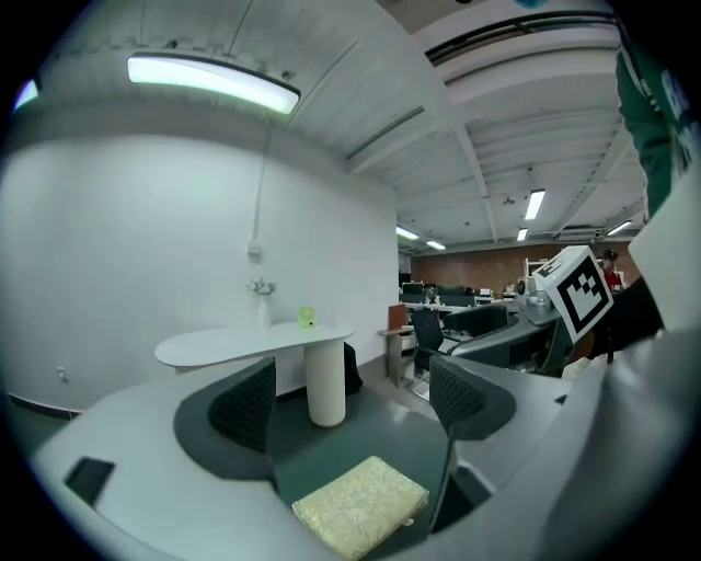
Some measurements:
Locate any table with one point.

column 253, row 342

